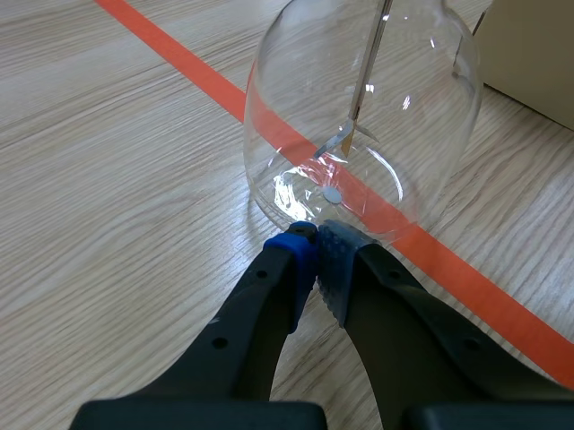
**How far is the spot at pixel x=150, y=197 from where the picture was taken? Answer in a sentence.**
That's 18.2 cm.

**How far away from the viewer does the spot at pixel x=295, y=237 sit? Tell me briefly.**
Maybe 11.3 cm.

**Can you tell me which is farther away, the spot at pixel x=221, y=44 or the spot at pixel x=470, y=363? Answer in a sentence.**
I think the spot at pixel x=221, y=44.

